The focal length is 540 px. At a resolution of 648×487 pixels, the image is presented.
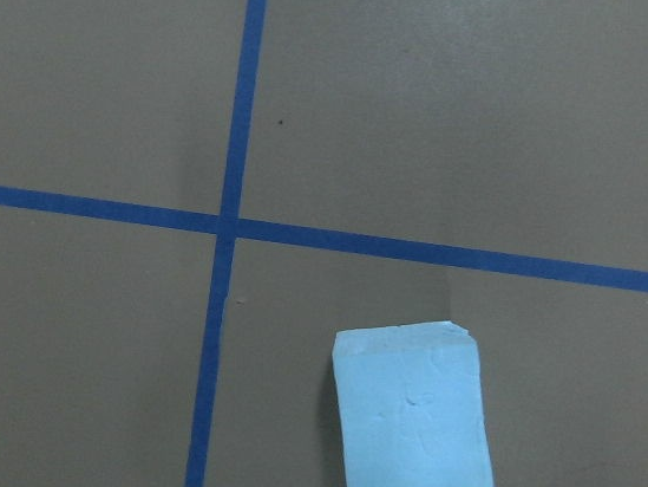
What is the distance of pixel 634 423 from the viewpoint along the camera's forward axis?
0.270m

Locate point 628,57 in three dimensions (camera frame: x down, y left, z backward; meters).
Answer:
(-0.092, -0.151, -0.268)

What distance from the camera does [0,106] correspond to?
29.2cm

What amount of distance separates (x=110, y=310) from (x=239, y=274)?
0.234 ft

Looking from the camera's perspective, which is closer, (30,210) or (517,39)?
(517,39)

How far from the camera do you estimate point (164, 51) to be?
11.21 inches

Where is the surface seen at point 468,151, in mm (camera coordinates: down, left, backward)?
(-46, -73, -274)

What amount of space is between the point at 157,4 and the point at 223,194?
0.106 m

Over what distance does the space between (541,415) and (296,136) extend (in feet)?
0.616

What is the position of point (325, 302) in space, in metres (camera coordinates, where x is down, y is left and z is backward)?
(0.030, -0.001, -0.280)

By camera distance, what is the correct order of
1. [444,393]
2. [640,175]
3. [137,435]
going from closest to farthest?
1. [444,393]
2. [640,175]
3. [137,435]

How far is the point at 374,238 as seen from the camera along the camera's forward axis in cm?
27.8

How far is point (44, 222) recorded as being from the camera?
29.1 cm

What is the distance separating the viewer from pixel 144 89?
0.938ft

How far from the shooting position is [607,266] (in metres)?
0.270

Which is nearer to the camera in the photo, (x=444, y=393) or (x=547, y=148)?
(x=444, y=393)

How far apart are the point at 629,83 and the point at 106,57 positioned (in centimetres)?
26.7

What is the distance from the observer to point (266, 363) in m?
0.283

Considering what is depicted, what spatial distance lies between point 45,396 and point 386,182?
213 mm

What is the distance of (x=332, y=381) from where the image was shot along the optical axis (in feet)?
0.921

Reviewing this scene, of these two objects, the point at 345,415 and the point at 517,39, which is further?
the point at 517,39

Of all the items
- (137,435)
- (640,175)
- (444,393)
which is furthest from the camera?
(137,435)

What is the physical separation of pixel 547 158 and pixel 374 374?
0.141 metres
